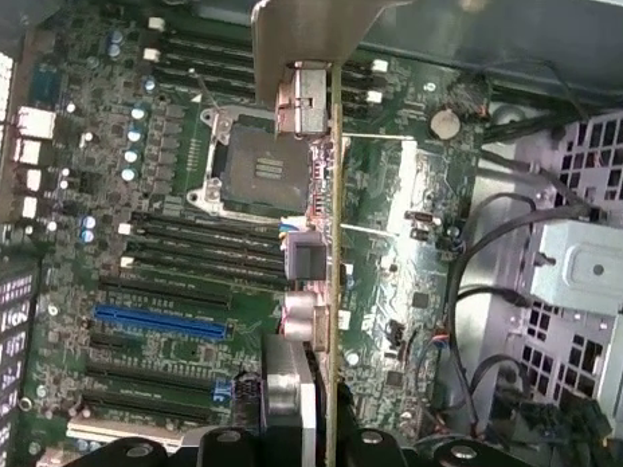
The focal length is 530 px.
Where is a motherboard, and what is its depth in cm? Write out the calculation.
Position in the image: (173, 199)
Edge pixels: (29, 227), (460, 231)
Span in the image = √((460 - 29)² + (231 - 227)²) = 431 px
Actual span ≈ 29.5 cm
Distance = focal length × actual span / span in the image = 530 × 29.5 / 431 = 36.3 cm
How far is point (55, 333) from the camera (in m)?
0.363
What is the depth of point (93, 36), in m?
0.351
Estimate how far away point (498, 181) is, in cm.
37.5
